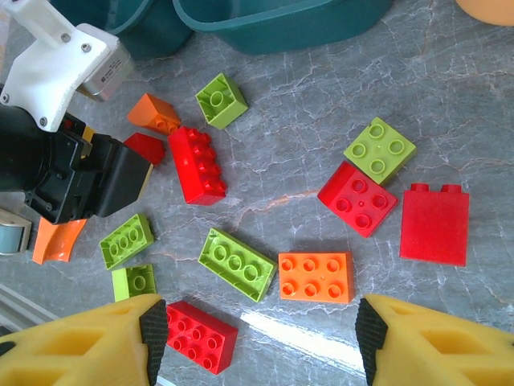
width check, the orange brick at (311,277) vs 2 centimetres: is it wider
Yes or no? Yes.
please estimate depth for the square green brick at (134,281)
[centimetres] 28.7
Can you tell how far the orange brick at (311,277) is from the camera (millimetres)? 211
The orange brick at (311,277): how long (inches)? 2.0
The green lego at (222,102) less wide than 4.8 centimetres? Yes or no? Yes.
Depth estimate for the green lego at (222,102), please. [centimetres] 25.7
